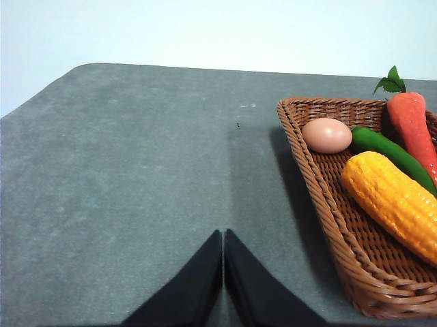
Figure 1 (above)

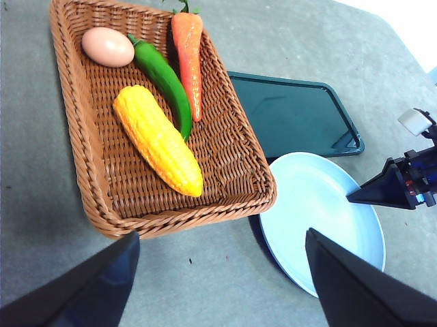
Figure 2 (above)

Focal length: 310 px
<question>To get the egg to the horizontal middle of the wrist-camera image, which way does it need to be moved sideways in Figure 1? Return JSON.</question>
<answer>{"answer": "left"}</answer>
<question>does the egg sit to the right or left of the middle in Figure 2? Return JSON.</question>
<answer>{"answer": "left"}</answer>
